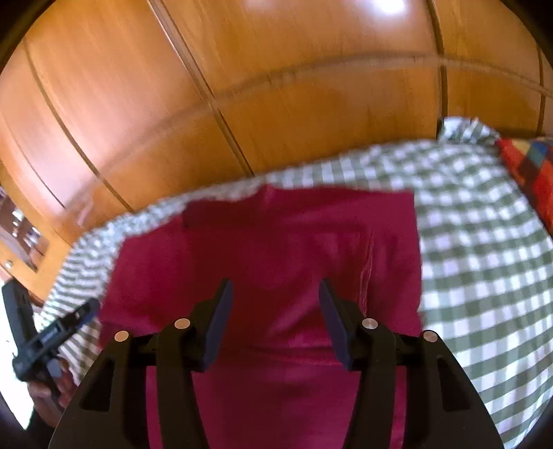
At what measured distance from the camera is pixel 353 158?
0.282 metres

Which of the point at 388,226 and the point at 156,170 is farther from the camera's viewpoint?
the point at 156,170

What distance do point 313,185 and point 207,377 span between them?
0.815 feet

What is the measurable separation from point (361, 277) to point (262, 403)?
128mm

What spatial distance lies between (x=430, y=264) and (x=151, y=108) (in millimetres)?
459

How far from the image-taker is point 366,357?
0.061 meters

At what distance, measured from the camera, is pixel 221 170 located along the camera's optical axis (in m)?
0.393

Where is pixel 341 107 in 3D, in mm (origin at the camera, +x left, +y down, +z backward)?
(-100, -193, -282)

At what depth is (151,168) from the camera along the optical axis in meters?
0.386

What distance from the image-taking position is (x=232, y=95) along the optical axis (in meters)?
0.278

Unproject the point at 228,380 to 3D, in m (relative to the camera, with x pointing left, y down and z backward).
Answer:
(0.040, 0.124, -0.141)

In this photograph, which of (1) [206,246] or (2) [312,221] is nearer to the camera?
(2) [312,221]

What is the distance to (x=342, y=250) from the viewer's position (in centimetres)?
17.5

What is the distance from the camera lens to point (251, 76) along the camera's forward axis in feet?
0.830

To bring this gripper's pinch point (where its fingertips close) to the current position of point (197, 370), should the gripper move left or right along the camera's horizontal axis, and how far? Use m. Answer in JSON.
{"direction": "left", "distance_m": 0.030}

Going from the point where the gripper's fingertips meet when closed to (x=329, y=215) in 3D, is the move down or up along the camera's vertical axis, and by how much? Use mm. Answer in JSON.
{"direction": "up", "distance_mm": 51}

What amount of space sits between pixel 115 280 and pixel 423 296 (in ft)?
1.349

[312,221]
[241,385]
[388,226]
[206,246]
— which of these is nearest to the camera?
[241,385]

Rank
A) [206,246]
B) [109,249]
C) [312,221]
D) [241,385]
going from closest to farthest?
[241,385] < [312,221] < [206,246] < [109,249]

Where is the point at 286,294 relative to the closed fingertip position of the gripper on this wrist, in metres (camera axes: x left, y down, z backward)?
(-0.006, 0.016, -0.039)

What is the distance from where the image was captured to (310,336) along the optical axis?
14.3cm

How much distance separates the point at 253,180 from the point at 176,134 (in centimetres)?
17.5

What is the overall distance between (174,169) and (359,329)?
0.434 metres

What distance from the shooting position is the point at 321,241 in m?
0.185

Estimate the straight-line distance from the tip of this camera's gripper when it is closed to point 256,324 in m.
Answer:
0.054

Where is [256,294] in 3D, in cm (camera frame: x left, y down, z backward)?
(1.8, 5.4, -17.6)

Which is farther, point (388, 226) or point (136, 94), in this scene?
point (136, 94)
